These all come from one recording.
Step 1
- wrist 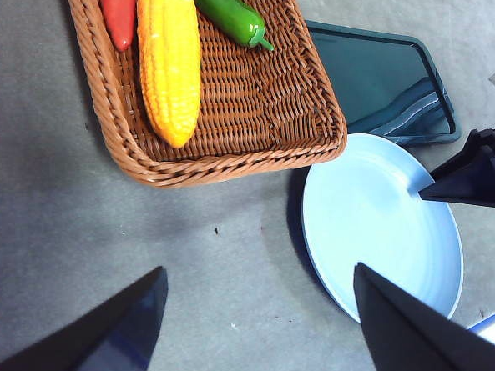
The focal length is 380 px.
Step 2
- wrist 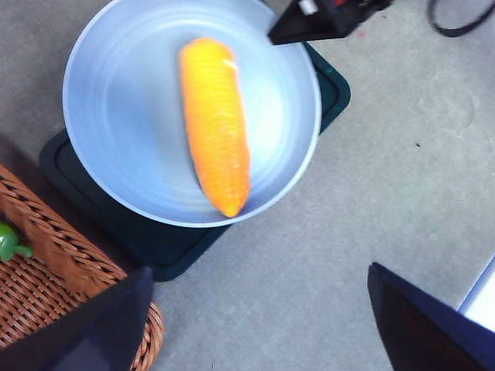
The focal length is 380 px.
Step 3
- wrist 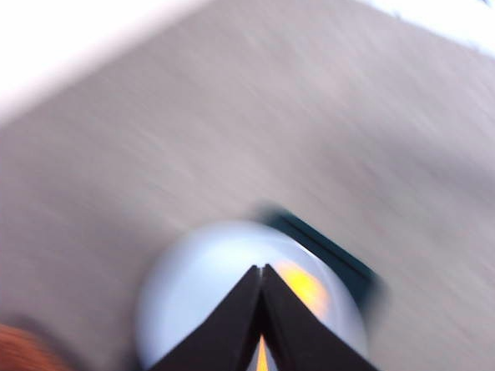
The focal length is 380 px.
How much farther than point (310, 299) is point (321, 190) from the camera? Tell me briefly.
About 0.092 m further away.

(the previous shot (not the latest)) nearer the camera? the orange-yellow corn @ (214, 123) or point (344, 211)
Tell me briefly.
Looks like the orange-yellow corn @ (214, 123).

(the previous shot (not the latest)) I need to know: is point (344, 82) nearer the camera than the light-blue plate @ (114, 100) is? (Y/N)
N

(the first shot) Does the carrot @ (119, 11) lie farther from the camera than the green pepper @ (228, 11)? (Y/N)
N

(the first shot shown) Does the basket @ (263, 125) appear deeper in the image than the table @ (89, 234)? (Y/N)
Y

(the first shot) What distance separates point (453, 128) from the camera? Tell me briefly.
Approximately 0.507 m.

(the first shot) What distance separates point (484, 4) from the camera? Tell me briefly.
About 0.721 m from the camera.

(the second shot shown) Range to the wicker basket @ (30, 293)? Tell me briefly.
About 0.306 m from the camera.

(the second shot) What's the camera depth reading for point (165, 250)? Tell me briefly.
Close to 0.331 m.

